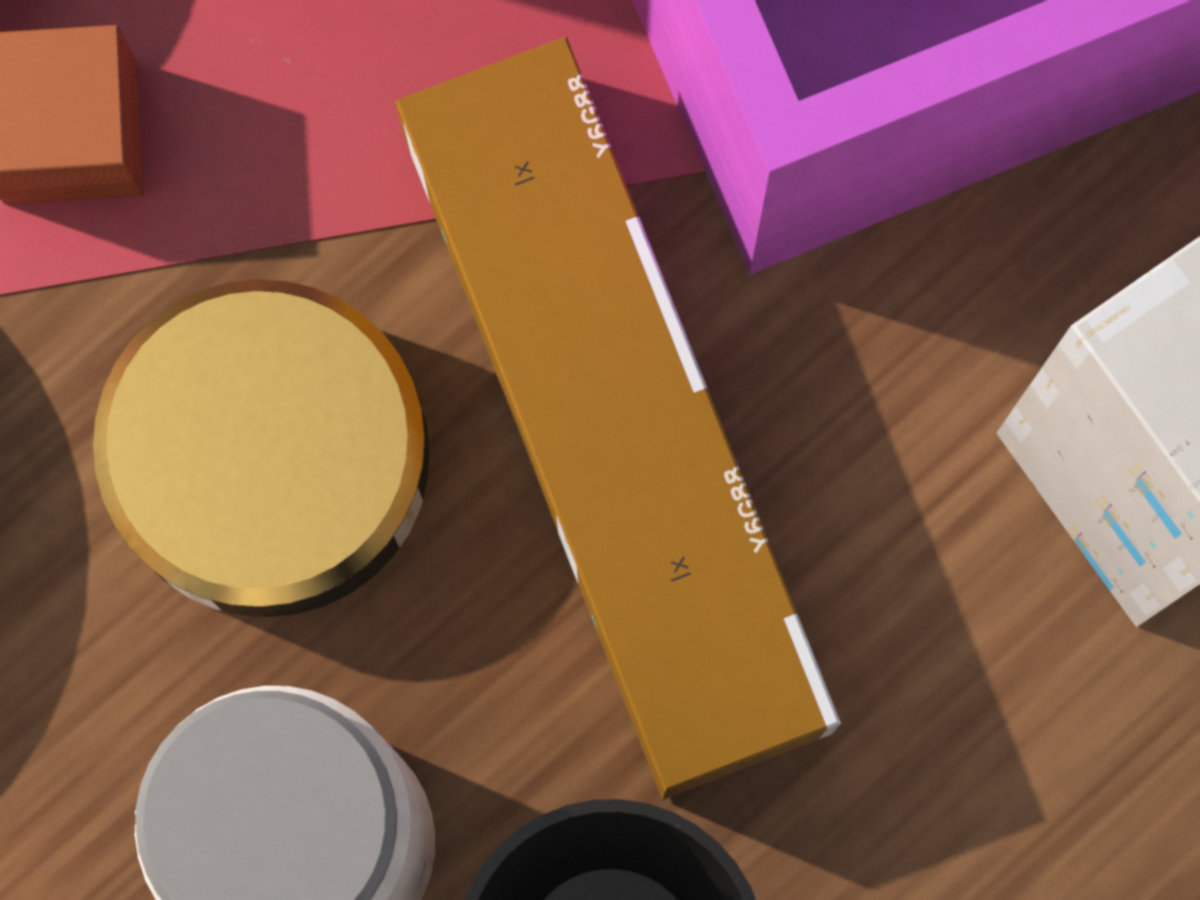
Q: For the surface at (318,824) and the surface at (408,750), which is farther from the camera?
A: Farther: the surface at (408,750)
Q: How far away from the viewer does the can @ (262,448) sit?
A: Around 35.0 in.
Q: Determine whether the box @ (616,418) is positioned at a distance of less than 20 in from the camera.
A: nope
